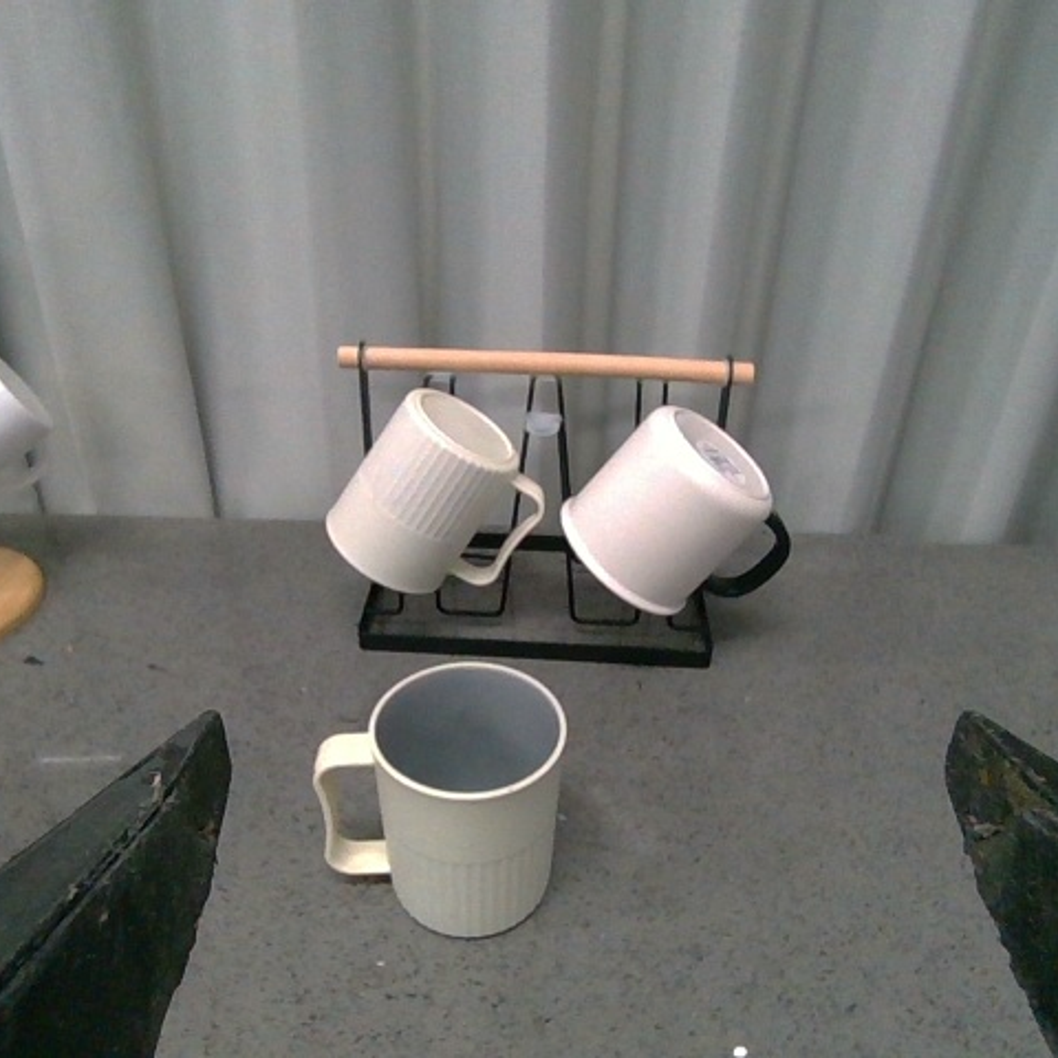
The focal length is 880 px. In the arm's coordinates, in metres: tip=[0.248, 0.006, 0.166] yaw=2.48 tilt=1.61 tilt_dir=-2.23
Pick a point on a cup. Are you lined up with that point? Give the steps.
Cup: pixel (461, 796)
Going straight down, the gripper lands: below the picture
Error right in the picture ≈ -0.027 m
Error up in the picture ≈ 0.175 m
Picture right, in the arm's axes = (cos(yaw), sin(yaw)) = (cos(2.48), sin(2.48)) = (-0.789, 0.614)
Picture up, in the arm's axes = (-sin(yaw), cos(yaw)) = (-0.614, -0.789)
Move = error right · picture right + error up · picture up = -0.027 · (-0.789, 0.614) + 0.175 · (-0.614, -0.789) = (-0.086, -0.155) m
New position = tip + move = (0.248, 0.006) + (-0.086, -0.155) = (0.162, -0.149) m
Distance to move = √((-0.086)² + (-0.155)²) = 0.177 m
Lined up (within 0.02 m)? 0.177 ≥ 0.02, so no
